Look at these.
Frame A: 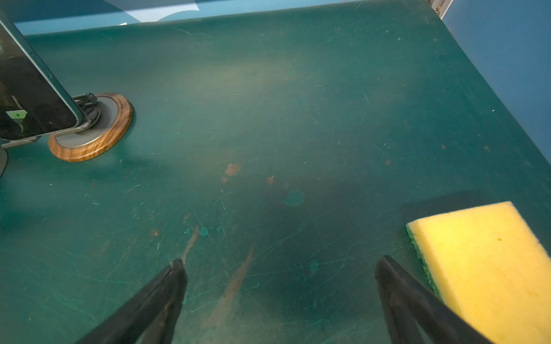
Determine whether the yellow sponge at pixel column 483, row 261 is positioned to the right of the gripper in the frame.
Yes.
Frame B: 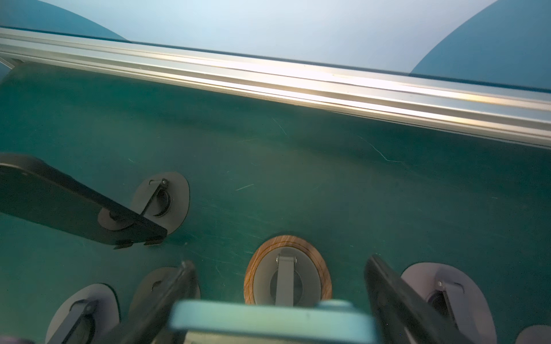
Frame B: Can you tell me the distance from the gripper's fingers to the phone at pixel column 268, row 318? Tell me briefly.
The gap is 39 millimetres.
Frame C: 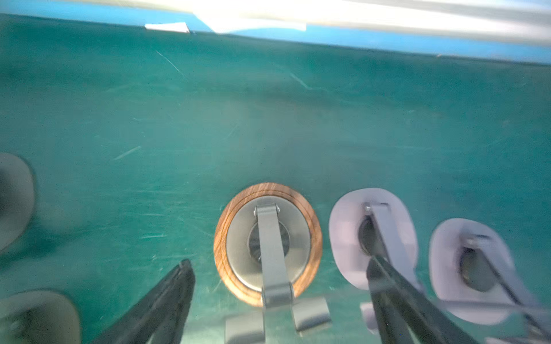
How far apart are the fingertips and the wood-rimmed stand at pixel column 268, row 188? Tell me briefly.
The fingertips are 87 millimetres from the wood-rimmed stand at pixel column 268, row 188.
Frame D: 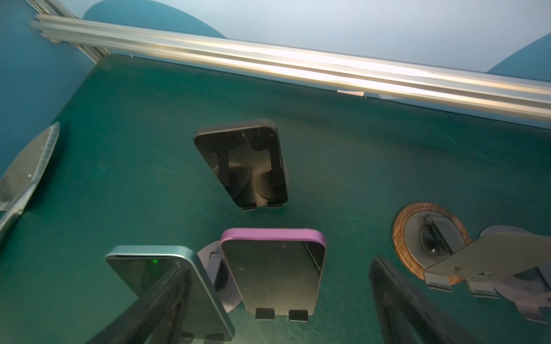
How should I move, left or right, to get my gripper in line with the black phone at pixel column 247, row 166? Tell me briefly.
Left, judging by the image.
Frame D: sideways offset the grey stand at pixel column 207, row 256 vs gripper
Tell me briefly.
Close to 96 millimetres to the left.
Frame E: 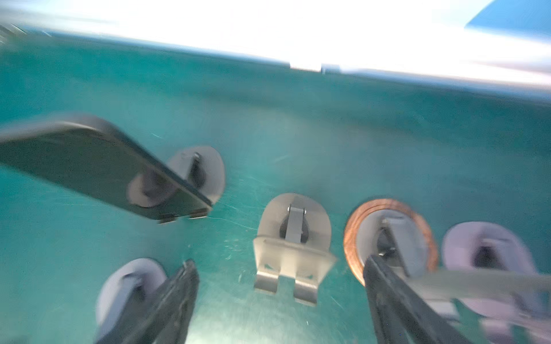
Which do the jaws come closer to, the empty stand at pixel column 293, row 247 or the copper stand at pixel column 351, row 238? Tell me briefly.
closer: the empty stand
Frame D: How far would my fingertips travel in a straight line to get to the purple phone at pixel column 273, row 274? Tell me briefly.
That's about 64 millimetres.
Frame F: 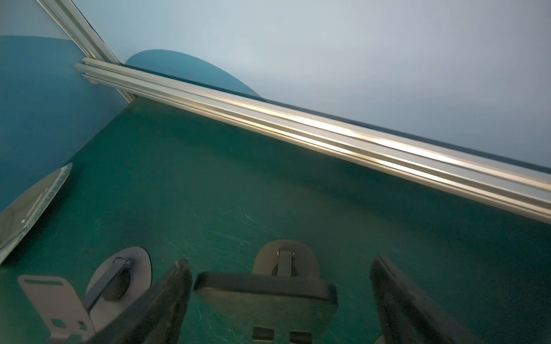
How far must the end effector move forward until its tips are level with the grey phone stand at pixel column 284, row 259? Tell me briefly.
Roughly 93 millimetres ahead of the tips.
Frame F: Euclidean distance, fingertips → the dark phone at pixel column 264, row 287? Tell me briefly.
The dark phone at pixel column 264, row 287 is 10 millimetres away.
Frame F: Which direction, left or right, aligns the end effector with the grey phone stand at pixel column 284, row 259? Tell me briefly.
Right, no doubt.
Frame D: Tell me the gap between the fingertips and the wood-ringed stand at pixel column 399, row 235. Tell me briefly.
The wood-ringed stand at pixel column 399, row 235 is 232 millimetres away.
